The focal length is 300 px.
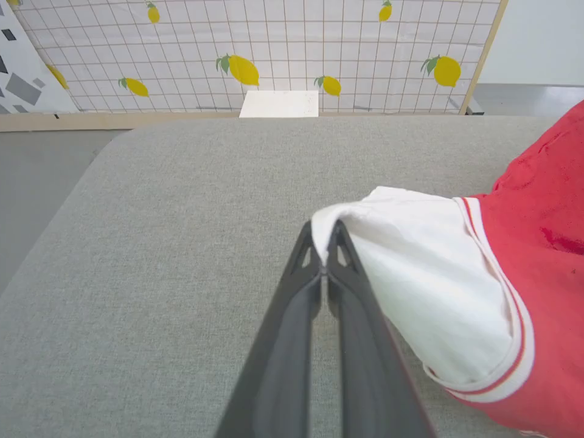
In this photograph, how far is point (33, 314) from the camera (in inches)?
10.94

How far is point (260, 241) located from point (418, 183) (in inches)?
7.19

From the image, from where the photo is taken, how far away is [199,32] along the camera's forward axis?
0.795 meters

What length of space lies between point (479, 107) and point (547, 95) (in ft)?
1.291

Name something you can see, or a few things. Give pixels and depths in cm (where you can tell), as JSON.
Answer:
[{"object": "lemon-print grid panel", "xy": [288, 48], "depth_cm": 81.2}, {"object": "white sleeve", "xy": [410, 267]}]

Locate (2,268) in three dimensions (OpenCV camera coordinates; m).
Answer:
(-0.746, 0.128, 0.783)

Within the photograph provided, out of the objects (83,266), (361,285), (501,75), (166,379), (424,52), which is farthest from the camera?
(501,75)

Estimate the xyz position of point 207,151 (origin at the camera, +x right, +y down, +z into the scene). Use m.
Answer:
(-0.111, -0.089, 0.394)

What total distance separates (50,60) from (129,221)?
91.0 centimetres

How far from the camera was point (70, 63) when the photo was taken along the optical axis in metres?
0.889

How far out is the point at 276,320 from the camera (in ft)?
0.223

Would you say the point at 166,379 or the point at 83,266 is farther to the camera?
the point at 83,266

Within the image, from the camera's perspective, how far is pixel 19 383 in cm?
24.1

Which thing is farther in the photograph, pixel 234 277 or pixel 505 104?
pixel 505 104

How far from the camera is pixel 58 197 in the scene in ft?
3.021

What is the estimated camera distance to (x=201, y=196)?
338 mm

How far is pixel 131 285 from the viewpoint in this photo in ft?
0.916

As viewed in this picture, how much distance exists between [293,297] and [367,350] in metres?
0.021
